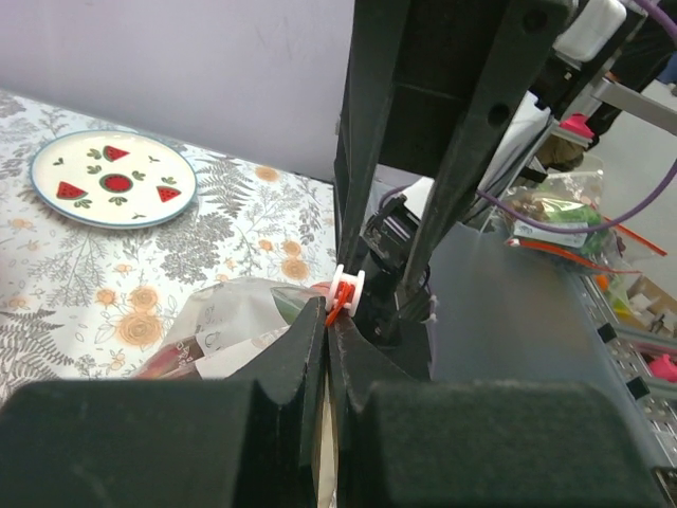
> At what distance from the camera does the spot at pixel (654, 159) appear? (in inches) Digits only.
80.4
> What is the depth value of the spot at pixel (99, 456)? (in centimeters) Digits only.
3.0
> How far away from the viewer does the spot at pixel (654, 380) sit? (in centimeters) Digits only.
67.4
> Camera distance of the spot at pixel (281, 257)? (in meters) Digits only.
0.596
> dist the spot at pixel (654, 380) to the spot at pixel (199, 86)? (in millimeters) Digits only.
890
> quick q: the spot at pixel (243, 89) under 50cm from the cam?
no
